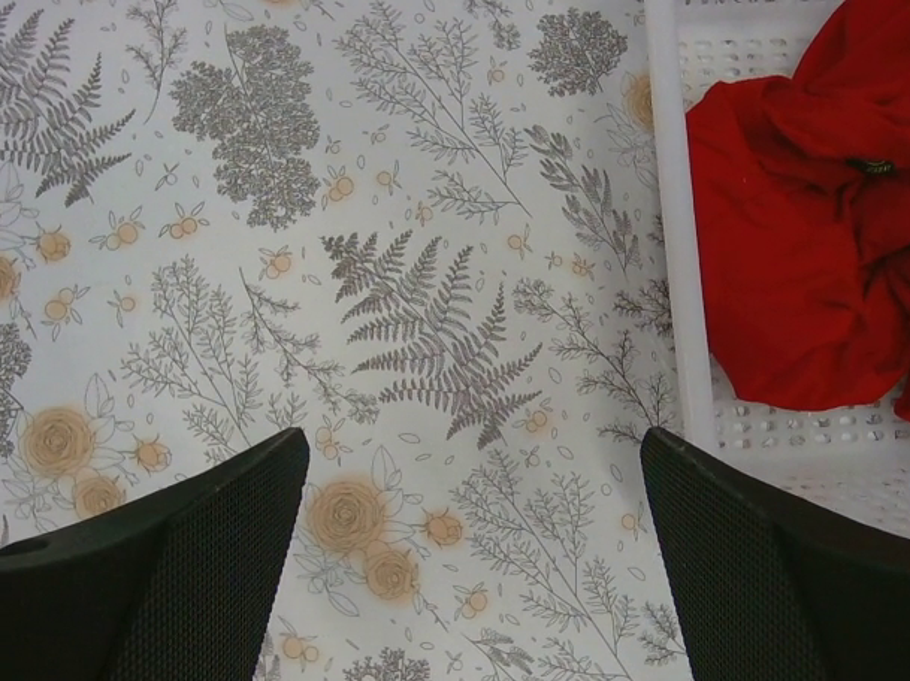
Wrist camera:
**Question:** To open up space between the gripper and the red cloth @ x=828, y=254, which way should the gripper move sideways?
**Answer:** left

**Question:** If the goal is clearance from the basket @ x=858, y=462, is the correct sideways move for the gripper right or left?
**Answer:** left

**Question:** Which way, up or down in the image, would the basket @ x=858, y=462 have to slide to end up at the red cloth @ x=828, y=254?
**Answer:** up

